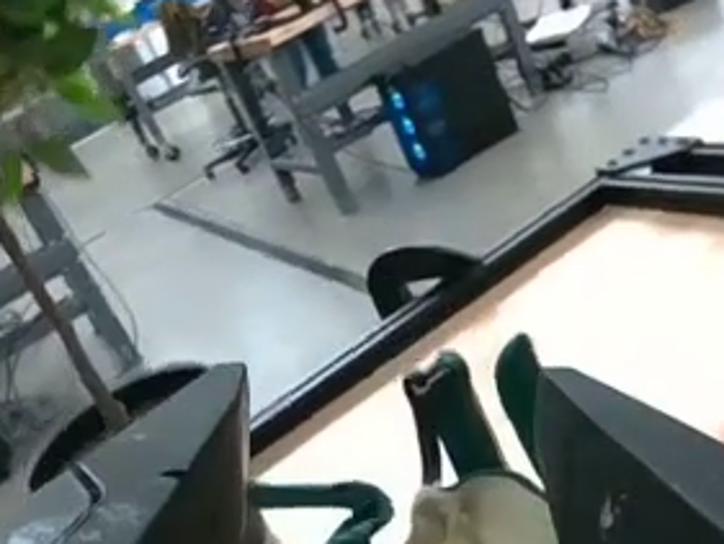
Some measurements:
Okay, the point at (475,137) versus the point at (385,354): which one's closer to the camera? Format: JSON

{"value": "point at (385,354)"}

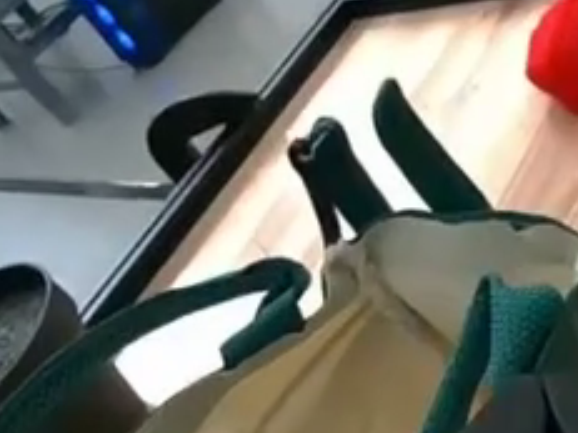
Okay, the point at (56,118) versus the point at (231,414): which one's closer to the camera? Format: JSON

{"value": "point at (231,414)"}

